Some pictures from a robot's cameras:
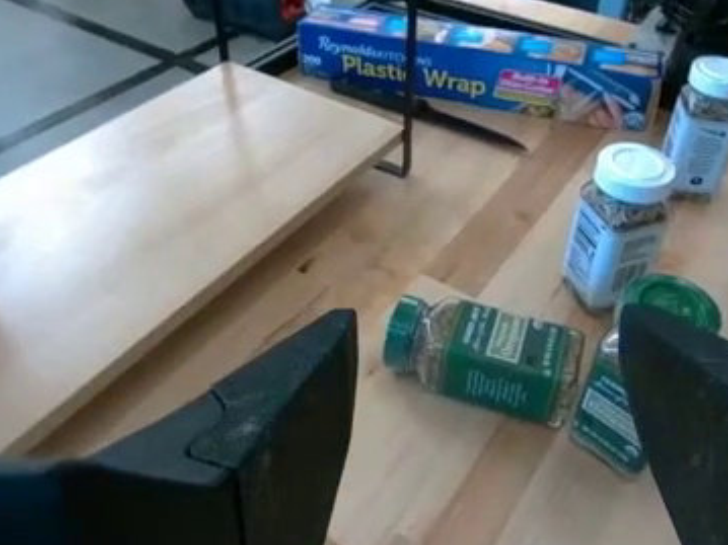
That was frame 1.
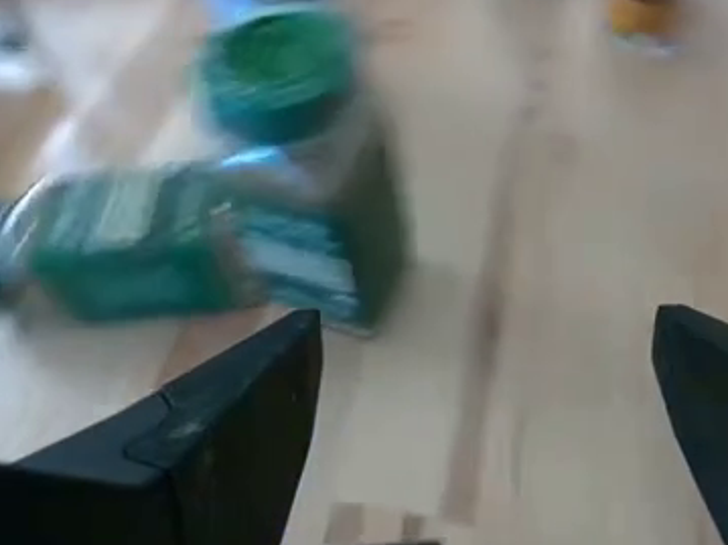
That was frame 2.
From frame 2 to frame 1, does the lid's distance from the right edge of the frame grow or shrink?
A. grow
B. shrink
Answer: B
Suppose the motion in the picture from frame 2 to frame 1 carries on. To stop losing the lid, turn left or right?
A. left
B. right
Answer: B
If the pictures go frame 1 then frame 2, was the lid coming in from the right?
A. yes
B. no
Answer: A
